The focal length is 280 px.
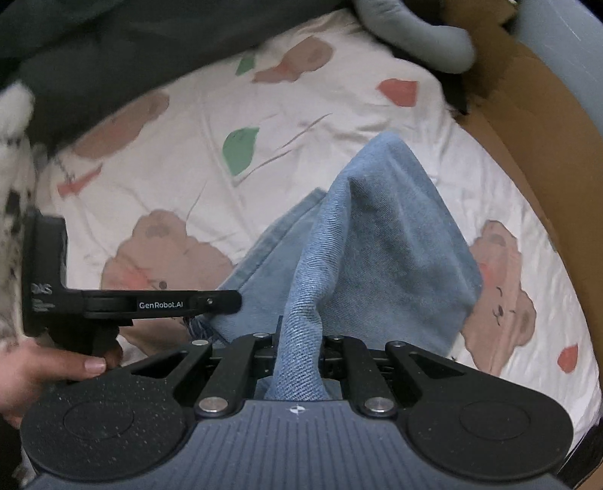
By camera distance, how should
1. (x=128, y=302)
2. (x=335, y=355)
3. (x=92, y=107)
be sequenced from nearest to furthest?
(x=335, y=355) < (x=128, y=302) < (x=92, y=107)

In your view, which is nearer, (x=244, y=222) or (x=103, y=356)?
(x=103, y=356)

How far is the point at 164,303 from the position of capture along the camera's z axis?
182mm

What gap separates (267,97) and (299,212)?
0.804 feet

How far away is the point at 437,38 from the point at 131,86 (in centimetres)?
57.4

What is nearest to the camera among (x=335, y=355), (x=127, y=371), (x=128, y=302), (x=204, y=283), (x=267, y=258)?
(x=127, y=371)

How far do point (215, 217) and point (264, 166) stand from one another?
97 mm

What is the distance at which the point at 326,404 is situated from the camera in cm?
5.8

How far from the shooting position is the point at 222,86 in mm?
431

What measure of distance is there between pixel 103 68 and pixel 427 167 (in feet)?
1.911

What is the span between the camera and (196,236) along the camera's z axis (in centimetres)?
34.3

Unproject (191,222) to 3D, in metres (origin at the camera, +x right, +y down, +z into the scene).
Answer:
(-0.143, -0.030, 0.349)

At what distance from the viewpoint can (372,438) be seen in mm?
46

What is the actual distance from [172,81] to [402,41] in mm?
437

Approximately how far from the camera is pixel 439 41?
0.375 m

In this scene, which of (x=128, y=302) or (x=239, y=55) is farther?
(x=239, y=55)

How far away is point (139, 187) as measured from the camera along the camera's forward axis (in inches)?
14.30

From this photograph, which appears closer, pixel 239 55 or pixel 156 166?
pixel 156 166

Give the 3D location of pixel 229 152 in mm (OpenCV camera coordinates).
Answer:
(-102, -132, 378)

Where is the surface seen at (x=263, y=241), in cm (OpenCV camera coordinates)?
(-3.9, -0.4, 28.7)

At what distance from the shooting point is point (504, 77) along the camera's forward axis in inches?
15.95

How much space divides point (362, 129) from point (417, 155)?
96 mm

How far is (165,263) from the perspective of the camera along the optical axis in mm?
329
